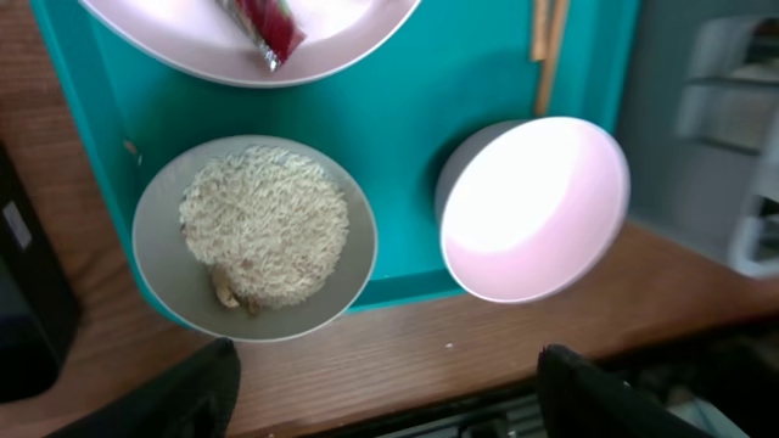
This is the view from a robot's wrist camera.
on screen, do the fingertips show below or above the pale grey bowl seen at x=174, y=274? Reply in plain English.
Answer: The fingertips appear below the pale grey bowl seen at x=174, y=274 in the shot.
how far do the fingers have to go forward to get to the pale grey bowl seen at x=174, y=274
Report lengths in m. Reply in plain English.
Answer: The approach-axis offset between the TCP and the pale grey bowl seen at x=174, y=274 is 0.109m.
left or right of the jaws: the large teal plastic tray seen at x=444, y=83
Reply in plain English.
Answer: The side of the gripper that the large teal plastic tray seen at x=444, y=83 is on is the right.
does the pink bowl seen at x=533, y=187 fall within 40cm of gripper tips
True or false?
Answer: true
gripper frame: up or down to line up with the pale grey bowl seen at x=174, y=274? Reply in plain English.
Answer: To aim directly at the pale grey bowl seen at x=174, y=274, the end effector must shift, in its own frame, down.
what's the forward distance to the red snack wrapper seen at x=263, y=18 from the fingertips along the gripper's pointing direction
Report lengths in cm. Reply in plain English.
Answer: Measured along the approach axis, the fingertips are short of the red snack wrapper seen at x=263, y=18 by 11.8cm.
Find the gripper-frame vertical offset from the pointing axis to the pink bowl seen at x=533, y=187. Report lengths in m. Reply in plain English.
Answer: In the gripper's frame, the vertical correction needed to align with the pink bowl seen at x=533, y=187 is 0.024m down.
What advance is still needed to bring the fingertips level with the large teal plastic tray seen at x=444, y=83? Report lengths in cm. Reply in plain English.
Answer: Only counting the approach direction, the large teal plastic tray seen at x=444, y=83 is forward of the fingertip plane by 17.3cm.
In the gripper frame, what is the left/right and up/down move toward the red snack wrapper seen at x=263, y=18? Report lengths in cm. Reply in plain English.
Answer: The sideways and vertical offset from the gripper's axis to the red snack wrapper seen at x=263, y=18 is 5.4cm to the left and 7.6cm up.
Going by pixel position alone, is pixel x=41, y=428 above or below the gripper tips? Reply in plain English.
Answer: Pixel x=41, y=428 appears below the gripper tips in the picture.
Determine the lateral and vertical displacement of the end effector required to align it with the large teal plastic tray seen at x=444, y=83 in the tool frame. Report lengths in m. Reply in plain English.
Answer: In the tool frame, pointing the fingers straight at the large teal plastic tray seen at x=444, y=83 calls for a shift of 0.032m to the right and 0.042m up.
